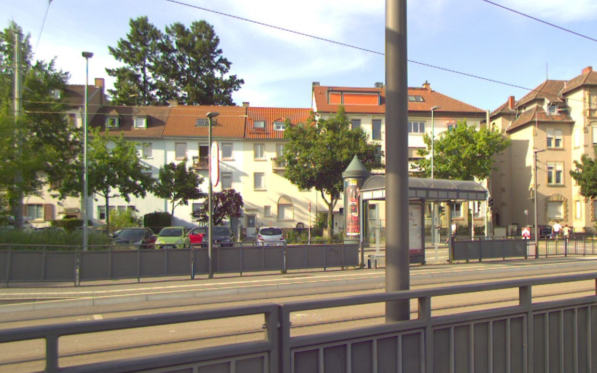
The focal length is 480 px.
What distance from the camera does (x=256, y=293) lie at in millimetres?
10614

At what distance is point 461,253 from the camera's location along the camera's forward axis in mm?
18244

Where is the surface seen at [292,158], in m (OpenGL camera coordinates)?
(-0.43, 2.22, -40.02)

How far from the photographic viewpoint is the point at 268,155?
1931 inches

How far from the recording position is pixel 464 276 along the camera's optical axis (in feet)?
42.8

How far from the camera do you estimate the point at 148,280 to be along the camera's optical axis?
12.2 metres

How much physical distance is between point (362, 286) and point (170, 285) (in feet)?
14.7

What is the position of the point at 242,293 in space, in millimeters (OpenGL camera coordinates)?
(-1256, -2310, -10627)

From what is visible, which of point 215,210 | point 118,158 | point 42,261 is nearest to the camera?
point 42,261

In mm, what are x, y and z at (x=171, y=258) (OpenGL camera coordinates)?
(-3478, -1912, -13179)

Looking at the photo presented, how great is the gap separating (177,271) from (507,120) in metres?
52.5

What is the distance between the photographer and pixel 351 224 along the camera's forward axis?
90.9 ft

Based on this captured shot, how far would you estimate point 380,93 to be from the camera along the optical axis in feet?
7.33

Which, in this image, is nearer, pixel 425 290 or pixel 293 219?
pixel 425 290

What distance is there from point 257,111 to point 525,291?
45.0 m

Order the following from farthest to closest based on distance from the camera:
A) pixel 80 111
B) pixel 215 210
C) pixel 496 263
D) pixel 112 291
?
pixel 80 111, pixel 215 210, pixel 496 263, pixel 112 291

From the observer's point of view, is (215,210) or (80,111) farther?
(80,111)

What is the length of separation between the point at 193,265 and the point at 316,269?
3721 mm

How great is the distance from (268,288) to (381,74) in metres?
9.60

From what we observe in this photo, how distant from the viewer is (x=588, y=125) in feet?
163

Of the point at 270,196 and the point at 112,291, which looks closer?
the point at 112,291

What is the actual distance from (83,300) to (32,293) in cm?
95

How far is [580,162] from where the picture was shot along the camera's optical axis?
43190 mm
